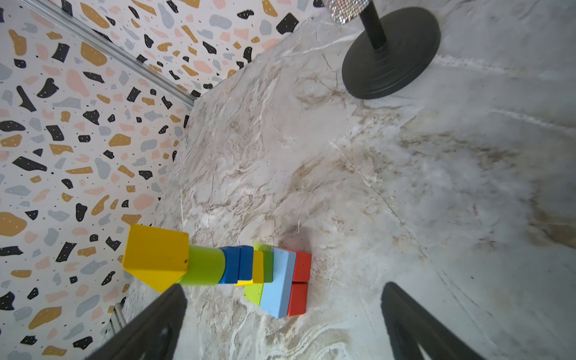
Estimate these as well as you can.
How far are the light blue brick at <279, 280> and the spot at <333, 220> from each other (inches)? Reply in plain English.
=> Straight-line distance, the light blue brick at <279, 280> to the spot at <333, 220>: 3.5 in.
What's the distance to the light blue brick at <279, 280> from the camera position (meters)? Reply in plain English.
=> The camera sees the light blue brick at <279, 280> at a depth of 0.211 m.
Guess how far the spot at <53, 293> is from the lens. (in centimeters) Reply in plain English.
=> The range from the camera to the spot at <53, 293> is 56.8 cm.
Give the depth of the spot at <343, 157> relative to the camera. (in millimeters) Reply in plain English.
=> Relative to the camera, the spot at <343, 157> sits at a depth of 261 mm.
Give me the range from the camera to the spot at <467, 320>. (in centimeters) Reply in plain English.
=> The depth of the spot at <467, 320> is 14.6 cm.
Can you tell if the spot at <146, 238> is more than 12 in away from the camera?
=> No.
